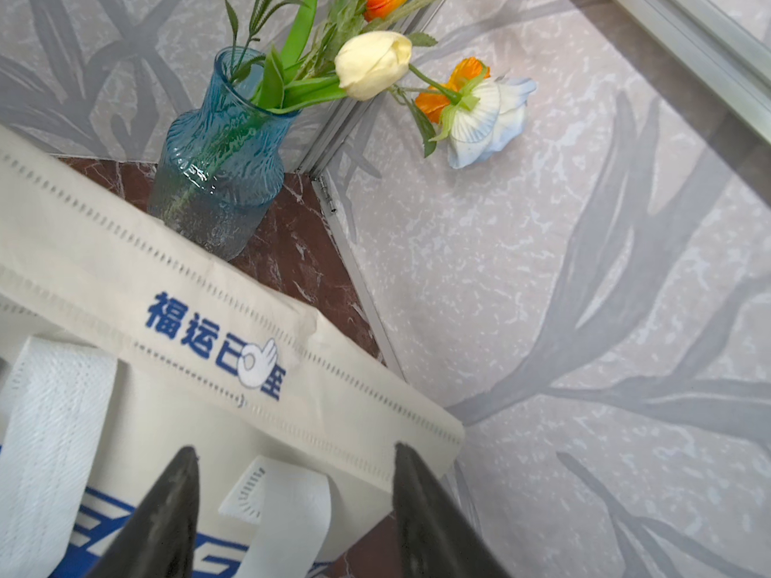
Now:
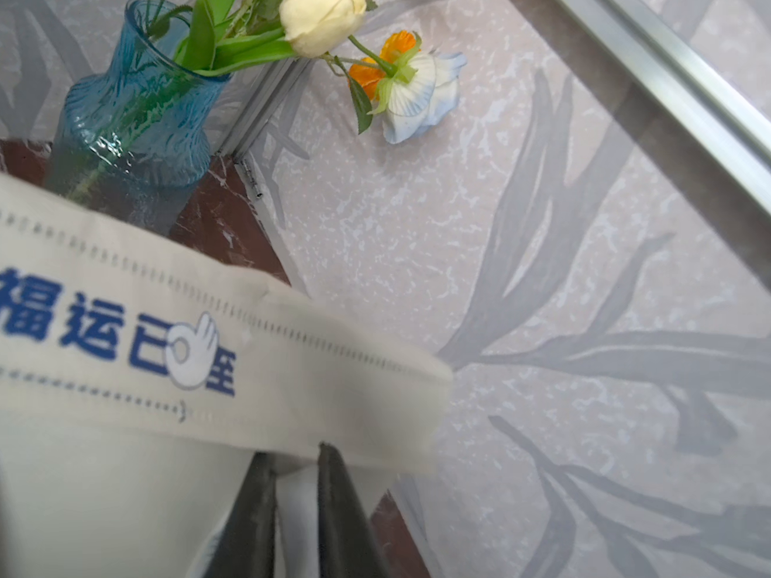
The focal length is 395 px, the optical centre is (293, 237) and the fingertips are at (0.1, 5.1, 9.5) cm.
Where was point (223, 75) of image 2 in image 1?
[293, 112]
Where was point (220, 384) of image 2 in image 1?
[271, 390]
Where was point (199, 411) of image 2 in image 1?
[252, 404]
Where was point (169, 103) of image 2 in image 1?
[247, 135]
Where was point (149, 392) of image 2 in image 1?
[223, 383]
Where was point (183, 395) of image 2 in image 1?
[244, 391]
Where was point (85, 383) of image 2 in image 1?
[189, 368]
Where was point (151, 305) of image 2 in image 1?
[236, 328]
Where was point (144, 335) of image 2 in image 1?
[228, 347]
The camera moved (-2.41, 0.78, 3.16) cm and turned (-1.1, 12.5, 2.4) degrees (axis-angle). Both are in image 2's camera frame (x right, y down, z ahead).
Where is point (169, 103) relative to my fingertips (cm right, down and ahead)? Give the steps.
Same point in image 1: (247, 135)
Lens distortion: small
With the camera's turn undone = (247, 135) rotated by (1.1, -12.5, -2.4) degrees = (151, 125)
Disparity in y = 125 - 103 = 22 px
Pixels from centre = 125 - 237 = -112 px
Depth = (focal length · move down - pixels from centre · move ahead) / disparity = (395 · 0.78 - (-112) · 3.16) / 22 = (308.1 - (-353.92)) / 22 = 662.02 / 22 = 30.1 cm
Right of the camera ≈ -9.5 cm
Down from the camera ≈ -9.6 cm
From the fingertips = (right, down, depth) - fingertips = (-9.5, -9.6, 30.1) - (0.1, 5.1, 9.5) = (-9.6, -14.7, 20.6) cm
Between the fingers? no
